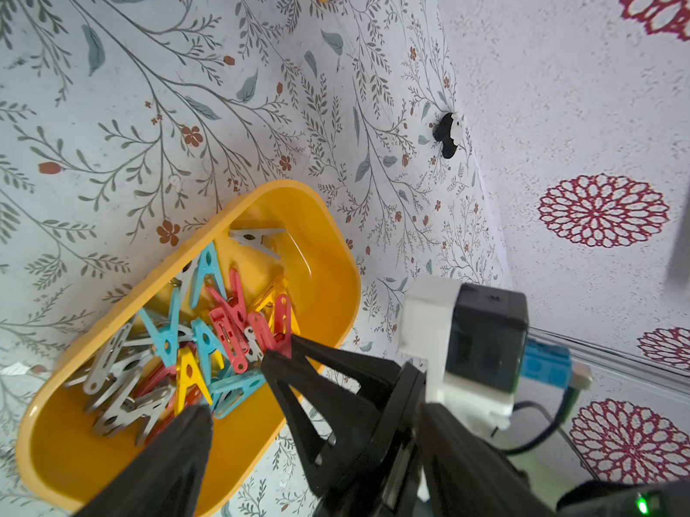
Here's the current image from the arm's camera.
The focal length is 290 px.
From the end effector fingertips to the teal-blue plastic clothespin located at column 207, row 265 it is 18.3 cm.
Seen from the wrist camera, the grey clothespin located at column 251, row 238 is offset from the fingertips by 6.5 cm to the left.
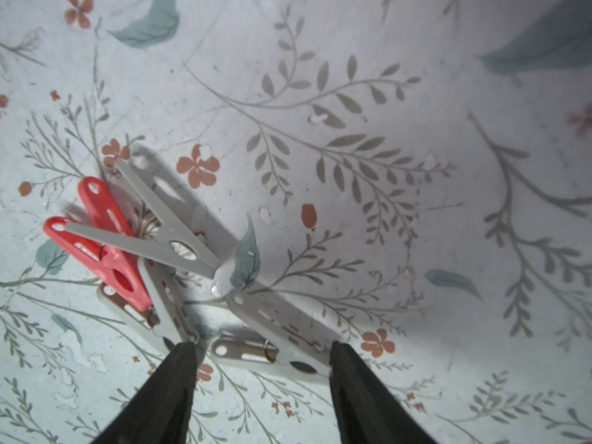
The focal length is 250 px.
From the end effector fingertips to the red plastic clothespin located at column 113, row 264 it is 7.1 cm.
